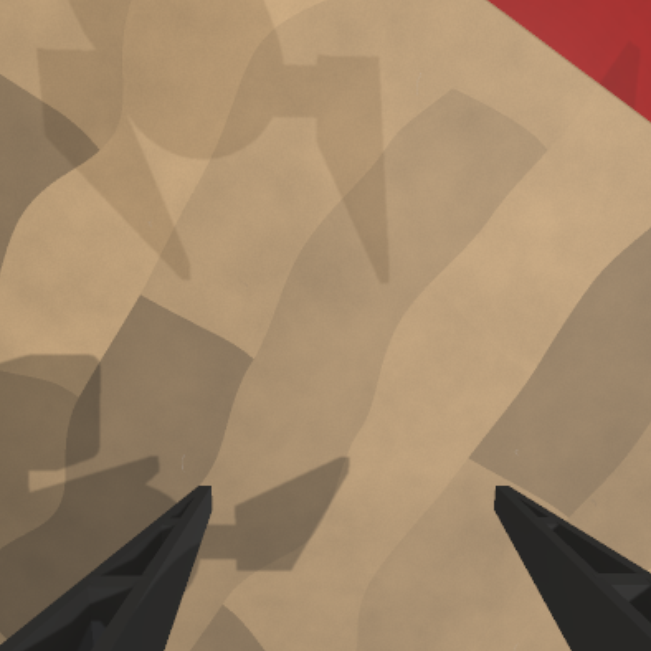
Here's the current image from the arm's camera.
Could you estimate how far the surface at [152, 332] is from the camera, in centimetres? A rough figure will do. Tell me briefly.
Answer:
The surface at [152, 332] sits about 18 cm away.
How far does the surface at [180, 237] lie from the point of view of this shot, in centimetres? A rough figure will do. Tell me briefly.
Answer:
Estimated at 17 cm.
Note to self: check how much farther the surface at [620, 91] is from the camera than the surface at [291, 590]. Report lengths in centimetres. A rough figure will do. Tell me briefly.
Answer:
59 cm.
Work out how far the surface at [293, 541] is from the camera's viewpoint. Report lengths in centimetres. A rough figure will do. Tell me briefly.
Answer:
Roughly 20 cm.
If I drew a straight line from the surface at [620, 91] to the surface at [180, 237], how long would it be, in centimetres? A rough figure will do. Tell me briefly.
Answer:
They're about 100 cm apart.
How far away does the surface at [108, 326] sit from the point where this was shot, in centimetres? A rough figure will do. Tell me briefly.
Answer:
Approximately 18 cm.
